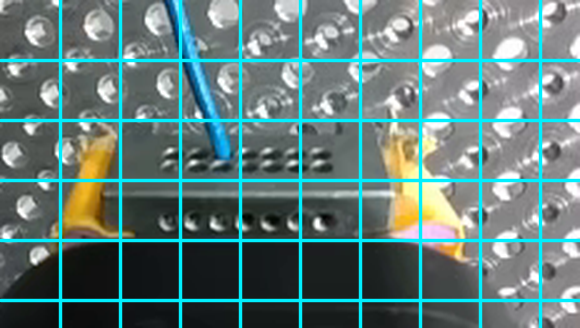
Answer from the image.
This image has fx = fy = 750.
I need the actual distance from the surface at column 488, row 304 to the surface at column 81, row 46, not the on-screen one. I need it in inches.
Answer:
Close to 7.0 inches.
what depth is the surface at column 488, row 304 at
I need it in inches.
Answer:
Approximately 3.5 inches.
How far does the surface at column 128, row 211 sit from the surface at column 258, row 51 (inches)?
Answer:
Somewhere around 4.7 inches.
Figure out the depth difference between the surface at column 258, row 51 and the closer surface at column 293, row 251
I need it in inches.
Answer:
Just about 5.4 inches.
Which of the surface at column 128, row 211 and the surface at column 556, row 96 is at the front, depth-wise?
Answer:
The surface at column 128, row 211 is in front.
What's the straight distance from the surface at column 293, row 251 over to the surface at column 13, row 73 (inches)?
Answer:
7.0 inches
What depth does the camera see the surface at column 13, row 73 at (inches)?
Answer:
The depth is 9.5 inches.
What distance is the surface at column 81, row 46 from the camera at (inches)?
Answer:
9.2 inches from the camera.
